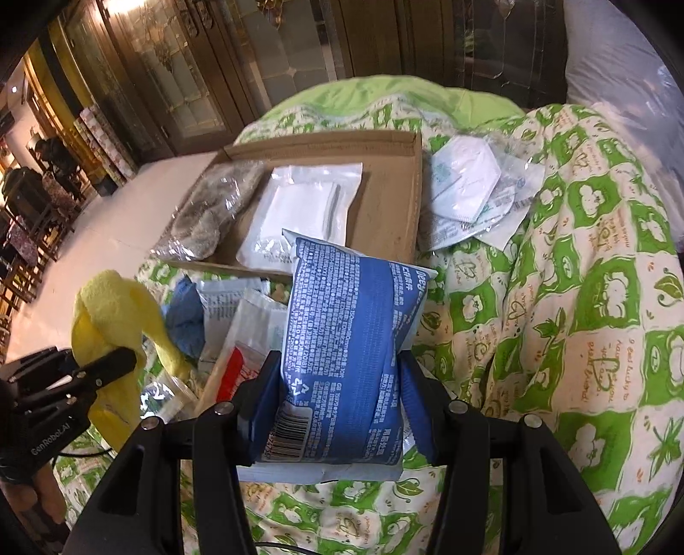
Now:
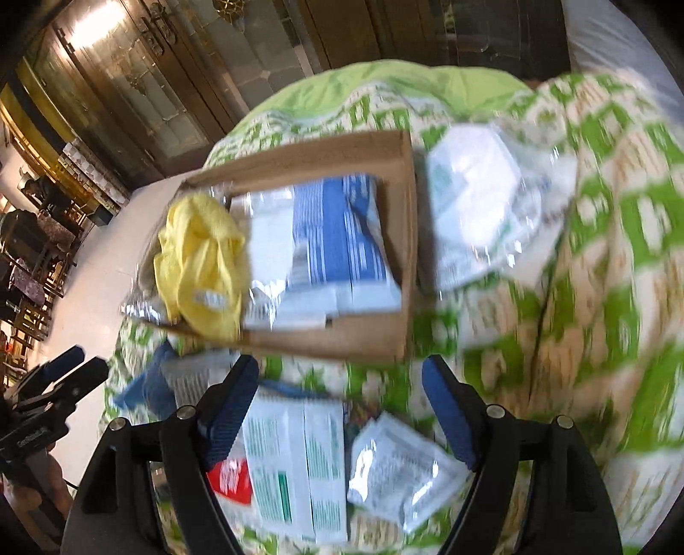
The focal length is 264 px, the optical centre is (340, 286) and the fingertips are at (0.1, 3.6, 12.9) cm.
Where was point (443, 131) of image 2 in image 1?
[447, 139]
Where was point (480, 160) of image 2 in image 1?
[472, 161]
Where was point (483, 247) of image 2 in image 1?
[468, 222]
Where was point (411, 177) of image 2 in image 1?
[419, 169]
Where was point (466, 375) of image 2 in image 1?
[451, 312]
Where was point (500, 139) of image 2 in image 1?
[489, 148]
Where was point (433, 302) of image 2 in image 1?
[428, 260]
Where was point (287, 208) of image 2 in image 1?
[316, 182]
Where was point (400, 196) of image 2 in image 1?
[409, 181]
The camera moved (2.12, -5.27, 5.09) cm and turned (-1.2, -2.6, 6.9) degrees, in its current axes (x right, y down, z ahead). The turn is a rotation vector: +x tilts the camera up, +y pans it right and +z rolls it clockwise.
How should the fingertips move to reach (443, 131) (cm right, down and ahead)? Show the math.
In image 1: (447, 139)
Lens distortion: too large to triangulate
Depth ≈ 21.8 cm
Right of the camera ≈ 10.4 cm
Down from the camera ≈ -15.8 cm
Offset = (right, down, depth) - fingertips = (10.4, -15.8, 21.8) - (0.1, 3.6, 12.9) = (10.3, -19.4, 8.9) cm
If I closed now, would that point be between the fingertips? no
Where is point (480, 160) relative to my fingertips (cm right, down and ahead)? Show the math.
In image 1: (472, 161)
Lens distortion: too large to triangulate
Depth ≈ 16.9 cm
Right of the camera ≈ 11.0 cm
Down from the camera ≈ -10.0 cm
Offset = (right, down, depth) - fingertips = (11.0, -10.0, 16.9) - (0.1, 3.6, 12.9) = (10.9, -13.6, 4.0) cm
If I closed now, would that point be between the fingertips? no
